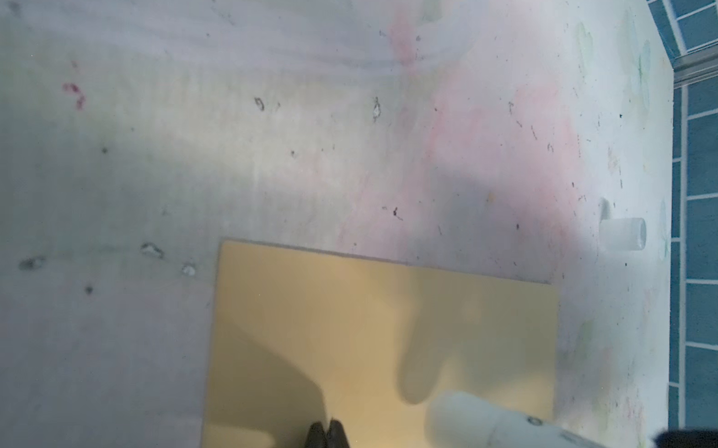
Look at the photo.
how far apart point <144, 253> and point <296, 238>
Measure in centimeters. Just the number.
4.1
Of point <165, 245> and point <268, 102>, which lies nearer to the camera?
point <165, 245>
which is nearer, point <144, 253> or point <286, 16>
point <144, 253>
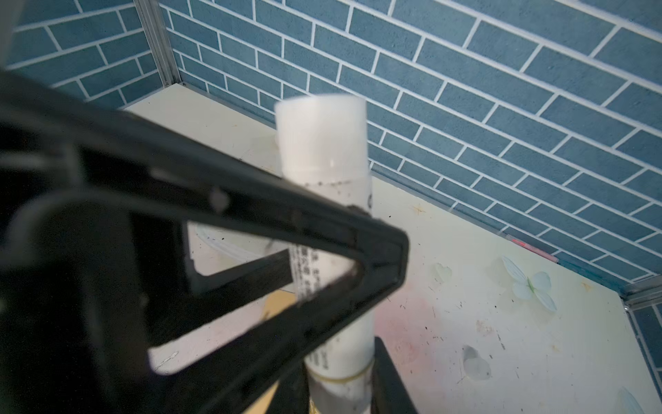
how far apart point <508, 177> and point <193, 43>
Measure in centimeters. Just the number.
73.7
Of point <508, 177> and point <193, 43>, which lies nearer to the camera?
point <508, 177>
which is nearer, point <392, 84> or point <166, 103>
point <392, 84>
